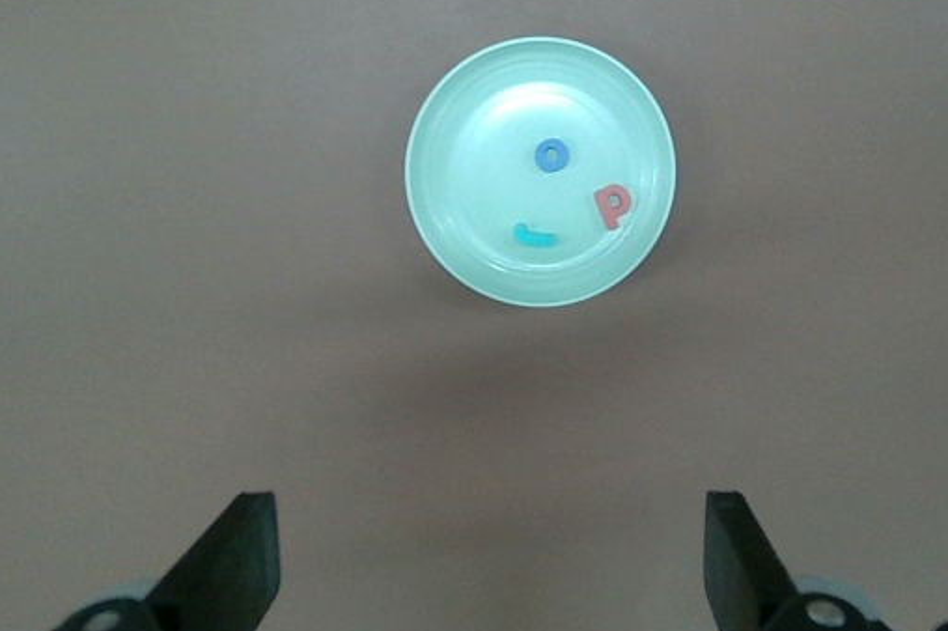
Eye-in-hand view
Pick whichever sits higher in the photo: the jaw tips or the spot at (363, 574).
the jaw tips
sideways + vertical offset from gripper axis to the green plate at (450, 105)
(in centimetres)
left 5.6cm, up 12.4cm
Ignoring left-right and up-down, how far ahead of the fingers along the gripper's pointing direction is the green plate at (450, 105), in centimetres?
38.4cm
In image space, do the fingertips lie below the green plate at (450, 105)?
yes
